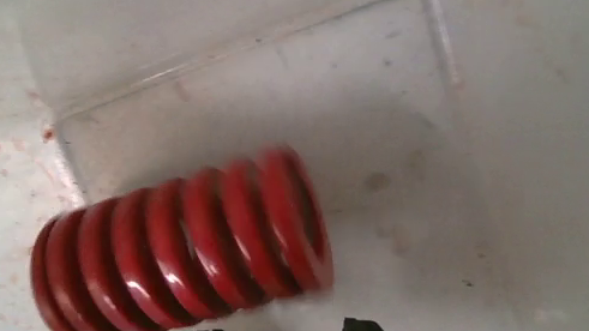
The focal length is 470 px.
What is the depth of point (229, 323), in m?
0.117
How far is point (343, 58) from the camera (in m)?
0.096
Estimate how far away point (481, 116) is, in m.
0.095
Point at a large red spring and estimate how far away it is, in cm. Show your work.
Position in the image: (180, 253)
Endpoints: (34, 291), (321, 212)
Apparent span = sqrt((321 - 34)^2 + (291 - 212)^2) = 298 px
True span: about 5.8 cm
Distance from the camera = focal length * true span / apparent span = 470 * 5.8 / 298 = 9.1 cm
